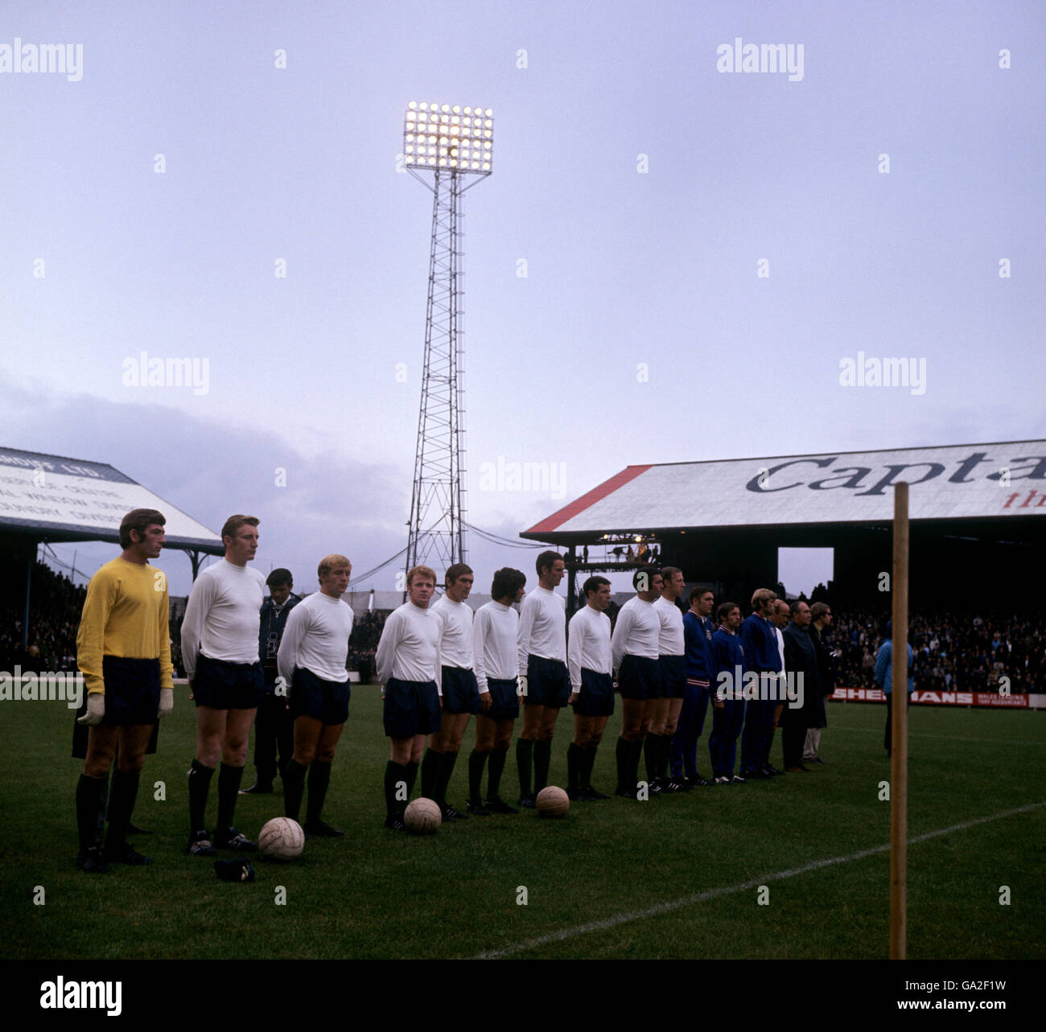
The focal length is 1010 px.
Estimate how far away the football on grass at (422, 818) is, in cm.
785.5
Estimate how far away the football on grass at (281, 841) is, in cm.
677.0
